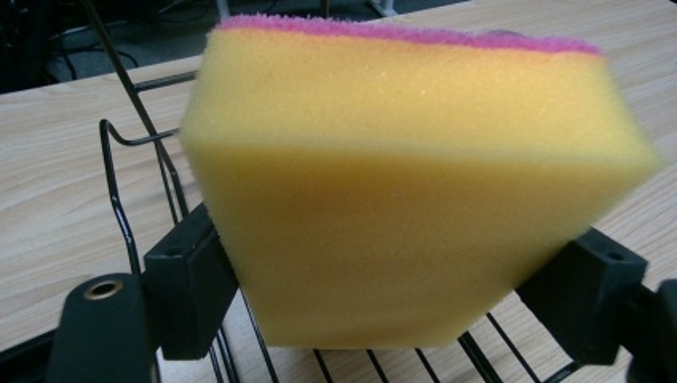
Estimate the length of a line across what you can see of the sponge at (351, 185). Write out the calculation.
True size ~ 6.2 cm
Endpoints: (196, 177), (622, 199)
Size in the image = sqrt((622 - 196)**2 + (199 - 177)**2) = 427 px
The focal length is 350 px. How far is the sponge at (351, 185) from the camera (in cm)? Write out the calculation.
Depth = focal length * true size / size in the image = 350 * 6.2 / 427 = 5.1 cm
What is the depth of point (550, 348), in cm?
17.0
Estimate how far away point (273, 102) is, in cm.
4.5
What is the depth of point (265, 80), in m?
0.046
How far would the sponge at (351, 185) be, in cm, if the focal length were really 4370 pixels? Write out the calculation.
Depth = focal length * true size / size in the image = 4370 * 6.2 / 427 = 63.5 cm
